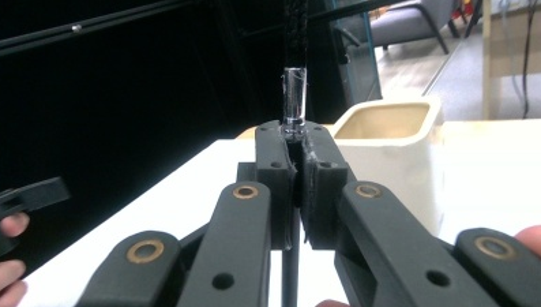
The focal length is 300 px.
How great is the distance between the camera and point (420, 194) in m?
0.224

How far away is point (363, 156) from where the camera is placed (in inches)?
8.99

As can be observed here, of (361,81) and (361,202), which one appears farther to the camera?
(361,81)

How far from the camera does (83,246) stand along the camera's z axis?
43.2 cm

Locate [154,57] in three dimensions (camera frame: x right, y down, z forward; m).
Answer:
(-0.472, -0.389, 1.202)

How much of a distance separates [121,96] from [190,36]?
42.6cm

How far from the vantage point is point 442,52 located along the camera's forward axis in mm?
2907

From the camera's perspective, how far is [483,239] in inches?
2.44

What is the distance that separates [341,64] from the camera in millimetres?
1517

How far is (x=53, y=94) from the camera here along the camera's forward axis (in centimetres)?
94.4

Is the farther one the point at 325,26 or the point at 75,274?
the point at 325,26

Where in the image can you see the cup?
(389,149)

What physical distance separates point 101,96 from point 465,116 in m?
1.899

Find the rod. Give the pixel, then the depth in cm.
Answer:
(293, 100), 9.9 cm

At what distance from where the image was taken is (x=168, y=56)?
124.8 cm

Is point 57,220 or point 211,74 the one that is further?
point 211,74

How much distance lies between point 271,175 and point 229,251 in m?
0.032

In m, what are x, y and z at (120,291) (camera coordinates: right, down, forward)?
(-0.026, 0.024, 0.050)

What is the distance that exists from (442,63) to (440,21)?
67.2cm
